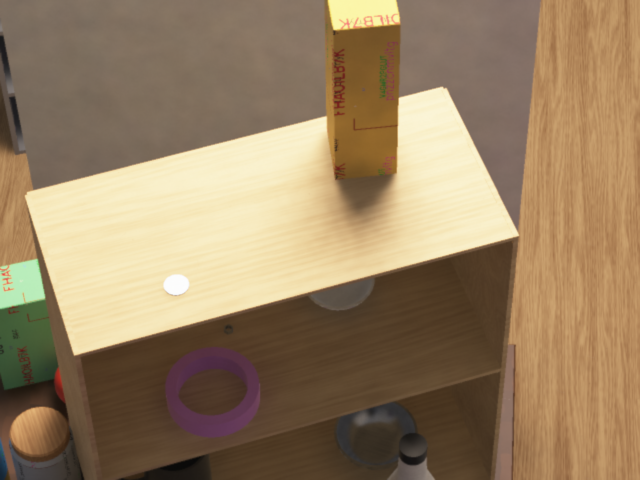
I want to know how far the coin seen at (x=176, y=285) is from the box seen at (x=362, y=86). [meters] Leave out the unit. Answer: 0.26
Given the bowl seen at (x=374, y=435) and the coin seen at (x=176, y=285), return the one farther from the camera. Answer: bowl
What is the depth value of pixel (x=359, y=301) (meters)? Leave out the unit. Answer: 2.26
